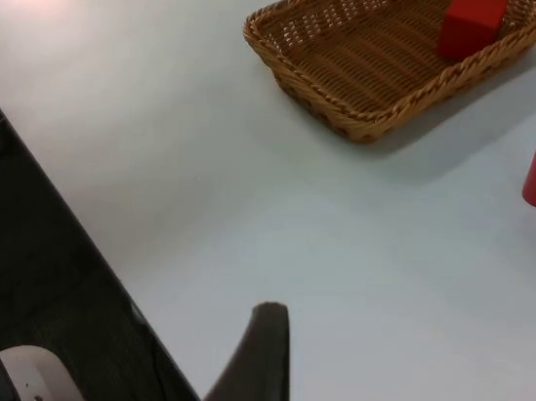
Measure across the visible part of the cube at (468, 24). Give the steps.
Real size ≈ 5.0 cm
Opposite edges: (444, 17), (497, 34)
Size in the image = sqrt((497 - 444)^2 + (34 - 17)^2) = 56 px
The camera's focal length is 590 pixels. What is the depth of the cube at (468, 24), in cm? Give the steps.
Depth = focal length * real size / size in the image = 590 * 5.0 / 56 = 52.7 cm
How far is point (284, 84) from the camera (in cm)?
58.2
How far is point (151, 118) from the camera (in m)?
0.588
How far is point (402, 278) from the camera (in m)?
0.449
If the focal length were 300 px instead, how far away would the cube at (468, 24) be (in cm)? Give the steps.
Depth = focal length * real size / size in the image = 300 * 5.0 / 56 = 26.8 cm
